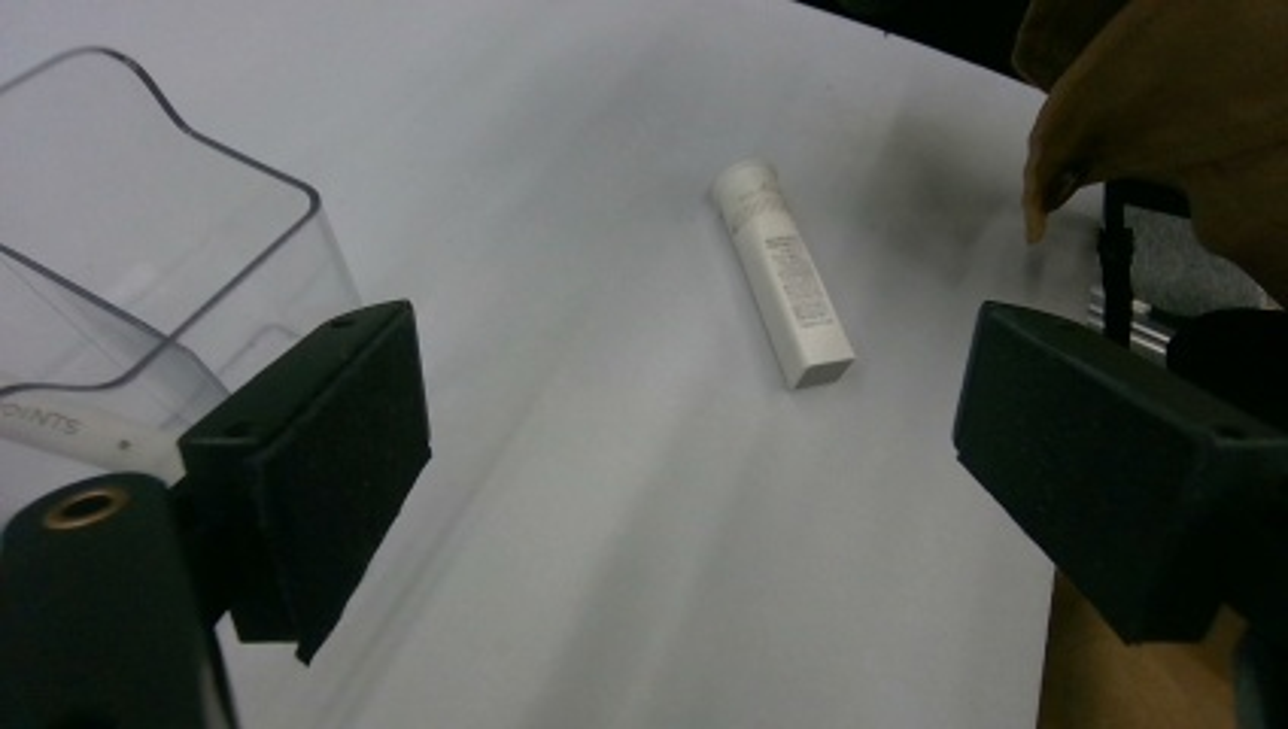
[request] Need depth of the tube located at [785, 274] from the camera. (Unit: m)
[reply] approx. 0.228 metres
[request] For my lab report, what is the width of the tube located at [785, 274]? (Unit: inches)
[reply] approx. 0.9 inches
